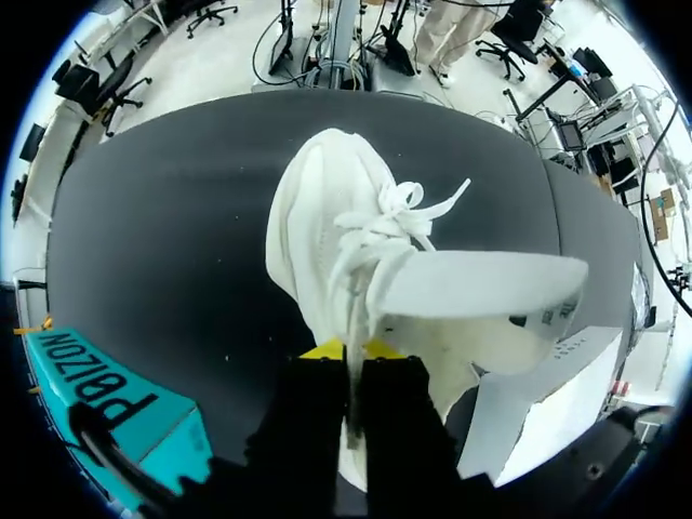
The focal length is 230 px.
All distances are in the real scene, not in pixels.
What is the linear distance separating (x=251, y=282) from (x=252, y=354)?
0.256ft

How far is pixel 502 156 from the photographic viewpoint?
28.1 centimetres

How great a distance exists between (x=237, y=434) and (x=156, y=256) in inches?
9.73

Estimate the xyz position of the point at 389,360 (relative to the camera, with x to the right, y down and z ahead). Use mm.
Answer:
(16, 43, 84)

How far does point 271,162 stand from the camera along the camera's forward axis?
0.24m

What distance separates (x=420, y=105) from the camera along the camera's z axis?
272 millimetres

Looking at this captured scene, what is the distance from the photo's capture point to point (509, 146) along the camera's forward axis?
0.29 meters

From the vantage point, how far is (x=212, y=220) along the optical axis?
0.22m

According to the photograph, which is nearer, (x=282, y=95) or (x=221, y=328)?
(x=221, y=328)

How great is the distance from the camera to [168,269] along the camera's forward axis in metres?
0.21

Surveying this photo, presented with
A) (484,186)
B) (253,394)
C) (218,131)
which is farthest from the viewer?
(484,186)

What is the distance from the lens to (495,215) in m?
0.26

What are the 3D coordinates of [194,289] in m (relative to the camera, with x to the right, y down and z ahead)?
(-0.177, 0.040, 0.211)

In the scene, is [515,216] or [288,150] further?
[515,216]

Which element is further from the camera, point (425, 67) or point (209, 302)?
point (425, 67)

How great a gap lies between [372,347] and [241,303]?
0.571 ft

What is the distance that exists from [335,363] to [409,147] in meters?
0.26

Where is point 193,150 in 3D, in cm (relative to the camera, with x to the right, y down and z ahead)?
(-21.3, -13.9, 22.9)

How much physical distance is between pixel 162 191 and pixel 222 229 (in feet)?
0.40

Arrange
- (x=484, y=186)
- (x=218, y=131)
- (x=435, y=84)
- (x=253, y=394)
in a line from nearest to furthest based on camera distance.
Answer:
(x=253, y=394) < (x=218, y=131) < (x=484, y=186) < (x=435, y=84)

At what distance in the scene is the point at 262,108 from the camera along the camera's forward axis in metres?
0.25

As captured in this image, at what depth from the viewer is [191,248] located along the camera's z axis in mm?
216

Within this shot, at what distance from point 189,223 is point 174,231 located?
26mm
